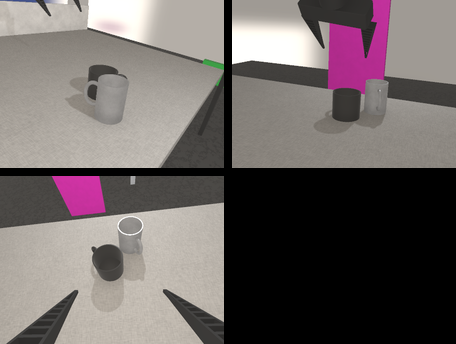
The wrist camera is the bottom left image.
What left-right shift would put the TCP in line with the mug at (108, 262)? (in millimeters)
20 mm left.
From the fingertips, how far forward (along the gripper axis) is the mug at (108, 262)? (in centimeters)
About 27.6 cm.
